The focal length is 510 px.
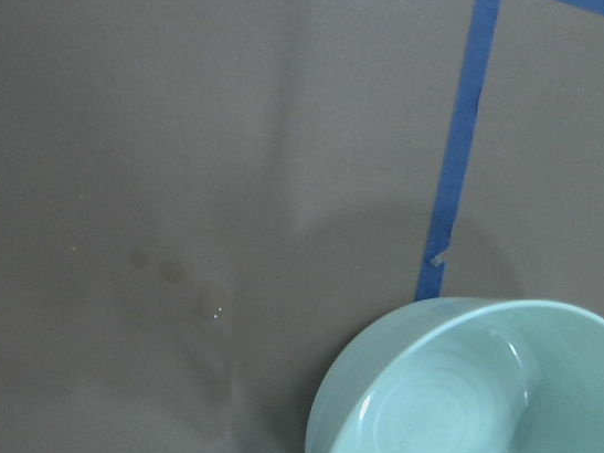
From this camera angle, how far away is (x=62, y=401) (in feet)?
0.528

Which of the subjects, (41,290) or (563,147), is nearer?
(41,290)

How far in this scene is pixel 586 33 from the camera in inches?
7.57

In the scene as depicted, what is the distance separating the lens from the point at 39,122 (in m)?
0.149

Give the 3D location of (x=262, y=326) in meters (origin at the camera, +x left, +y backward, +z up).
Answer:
(0.014, -0.175, -0.034)

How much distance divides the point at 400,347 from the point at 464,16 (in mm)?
115

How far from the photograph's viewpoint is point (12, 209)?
15.0 centimetres

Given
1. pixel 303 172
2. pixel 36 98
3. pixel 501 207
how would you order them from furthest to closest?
pixel 501 207
pixel 303 172
pixel 36 98

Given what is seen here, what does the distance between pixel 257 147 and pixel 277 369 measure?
0.077 metres

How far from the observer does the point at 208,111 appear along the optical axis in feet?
0.527

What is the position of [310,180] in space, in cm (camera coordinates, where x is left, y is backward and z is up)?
(-0.3, -17.2, 1.5)

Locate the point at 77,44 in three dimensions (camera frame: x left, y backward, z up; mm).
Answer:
(66, -148, 54)

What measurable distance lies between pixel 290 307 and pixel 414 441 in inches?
2.80

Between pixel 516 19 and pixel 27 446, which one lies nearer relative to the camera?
pixel 27 446

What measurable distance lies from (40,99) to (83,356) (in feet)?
0.262

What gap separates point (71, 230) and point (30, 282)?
0.020 m

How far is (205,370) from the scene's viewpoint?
0.172 meters

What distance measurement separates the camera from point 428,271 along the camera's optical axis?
0.189 m

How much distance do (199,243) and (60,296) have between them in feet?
0.149

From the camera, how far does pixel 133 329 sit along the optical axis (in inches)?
6.45

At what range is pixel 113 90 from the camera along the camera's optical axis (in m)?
0.153

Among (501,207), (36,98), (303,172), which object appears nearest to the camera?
(36,98)

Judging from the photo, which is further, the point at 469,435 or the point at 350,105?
the point at 469,435
